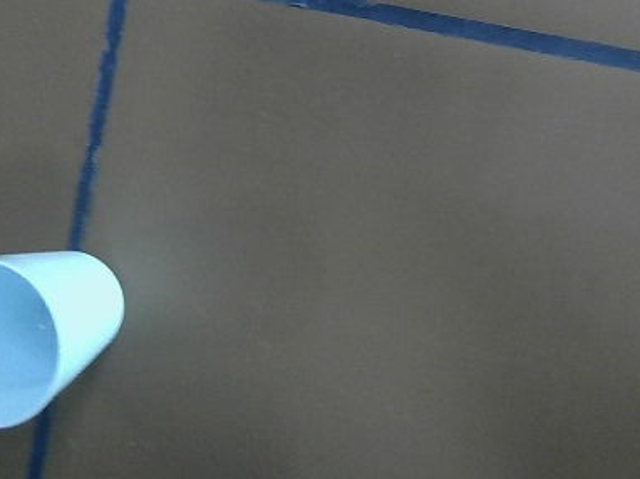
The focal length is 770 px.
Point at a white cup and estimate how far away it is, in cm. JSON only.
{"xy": [5, 329], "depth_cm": 40.7}
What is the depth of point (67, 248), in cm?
42.7
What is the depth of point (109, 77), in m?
0.42
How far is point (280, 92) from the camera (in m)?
0.40
